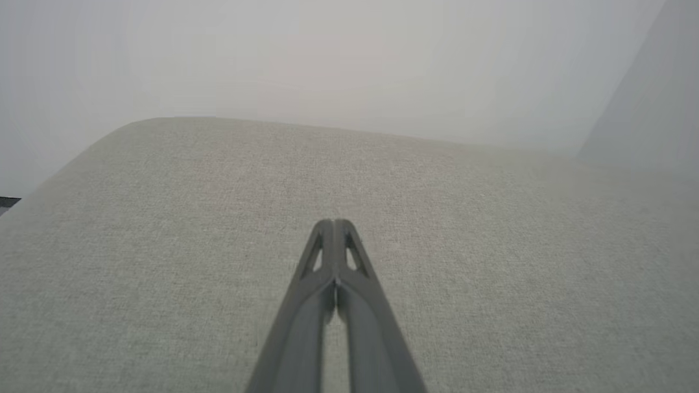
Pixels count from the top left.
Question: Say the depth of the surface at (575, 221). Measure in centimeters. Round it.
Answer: Around 32 cm.

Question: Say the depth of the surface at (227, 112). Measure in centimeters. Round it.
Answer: Around 64 cm.

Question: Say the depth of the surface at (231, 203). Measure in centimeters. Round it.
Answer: Around 29 cm.

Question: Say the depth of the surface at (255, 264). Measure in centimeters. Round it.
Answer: Around 23 cm.

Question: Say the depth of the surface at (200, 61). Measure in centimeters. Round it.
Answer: Around 58 cm.

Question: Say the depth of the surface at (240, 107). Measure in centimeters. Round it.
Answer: Around 63 cm.

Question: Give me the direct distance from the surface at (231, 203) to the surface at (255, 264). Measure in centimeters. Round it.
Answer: Around 8 cm.

